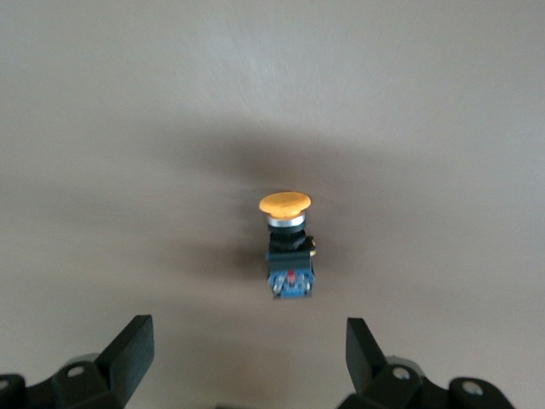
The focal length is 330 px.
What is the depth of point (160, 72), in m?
0.235
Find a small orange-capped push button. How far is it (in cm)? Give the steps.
Position in the image: (284, 204)
Opposite edges: (259, 205), (309, 205)
Apparent span = 309 - 259 = 50 px
Actual span ≈ 3.7 cm
Distance = focal length * actual span / apparent span = 330 * 3.7 / 50 = 24.4 cm
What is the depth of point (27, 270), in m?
0.279
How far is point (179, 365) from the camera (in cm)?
30.6
